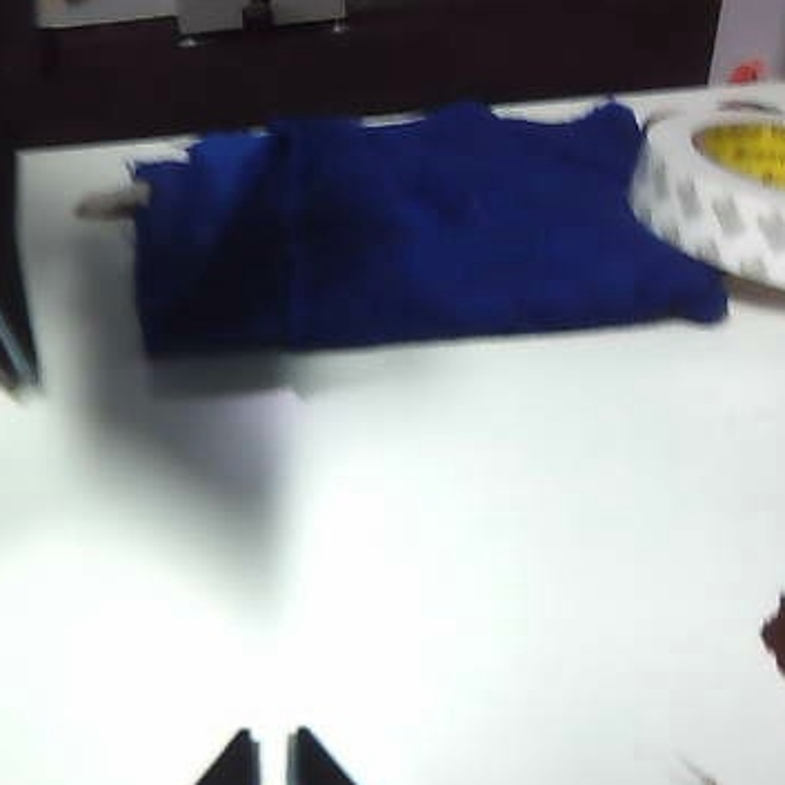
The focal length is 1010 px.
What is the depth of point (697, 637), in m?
0.241
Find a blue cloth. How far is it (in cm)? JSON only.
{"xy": [468, 221], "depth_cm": 35.7}
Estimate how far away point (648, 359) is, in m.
0.328
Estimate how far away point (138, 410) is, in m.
0.326
